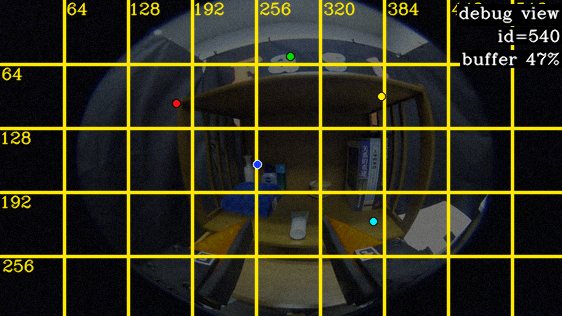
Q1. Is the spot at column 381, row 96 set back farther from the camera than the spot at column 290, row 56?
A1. no

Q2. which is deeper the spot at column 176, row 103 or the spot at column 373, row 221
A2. the spot at column 176, row 103

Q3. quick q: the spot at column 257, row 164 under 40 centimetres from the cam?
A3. no

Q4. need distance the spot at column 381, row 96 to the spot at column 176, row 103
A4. roughly 111.1 centimetres

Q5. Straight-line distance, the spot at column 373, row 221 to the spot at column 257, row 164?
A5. roughly 54.2 centimetres

